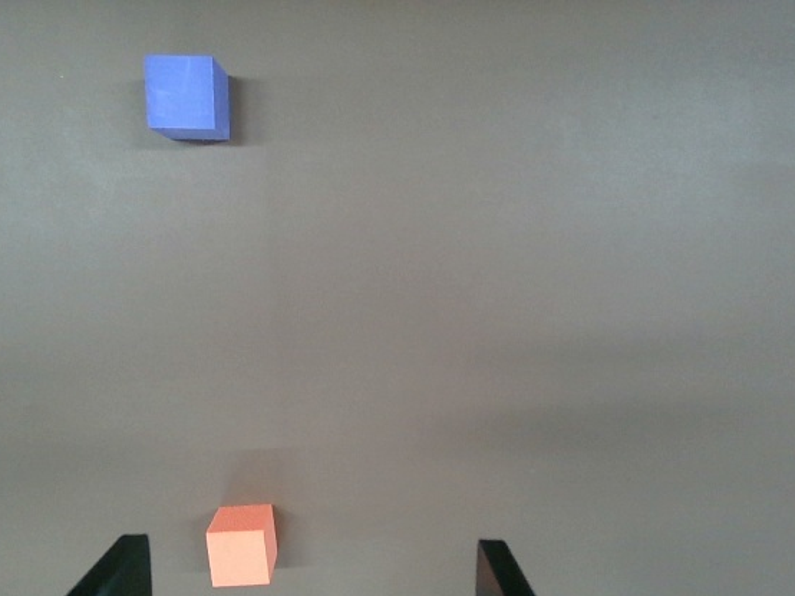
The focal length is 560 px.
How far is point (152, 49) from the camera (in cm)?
52.8
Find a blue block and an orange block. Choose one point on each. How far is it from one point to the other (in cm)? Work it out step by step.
Blue block: at (184, 85), depth ≈ 47.9 cm
Orange block: at (241, 532), depth ≈ 57.2 cm
Gap across the image ≈ 41.9 cm
Depth gap = 57.2 − 47.9 = 9.3 cm
Straight-line distance = √(gap across the image² + depth gap²) = √(41.9² + 9.3²) = 42.9 cm
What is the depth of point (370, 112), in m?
0.54
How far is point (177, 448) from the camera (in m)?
0.61
